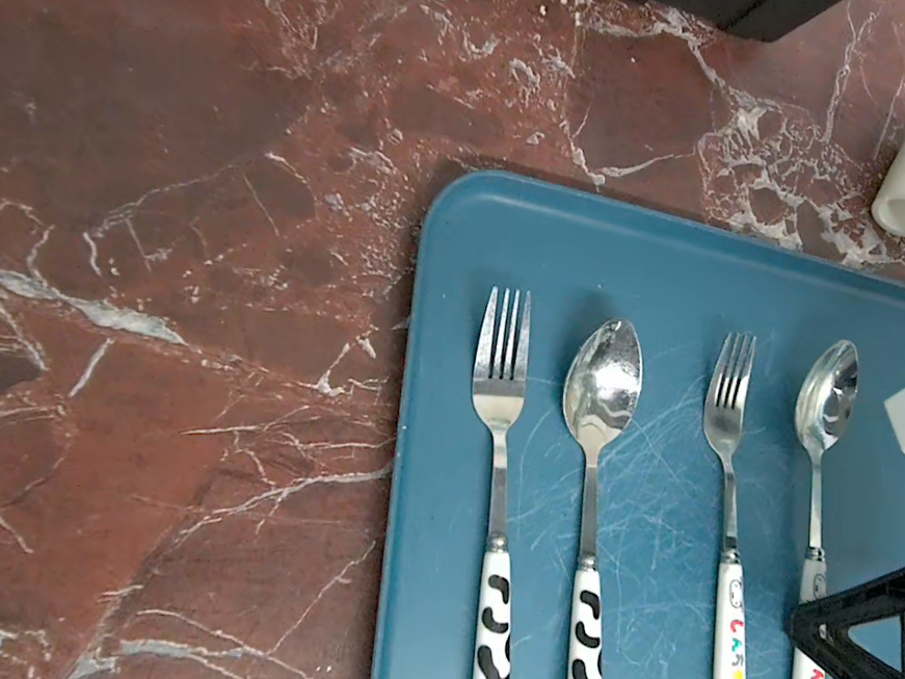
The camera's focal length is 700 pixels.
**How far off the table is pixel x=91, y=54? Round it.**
about 0 inches

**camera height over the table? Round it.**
about 11 inches

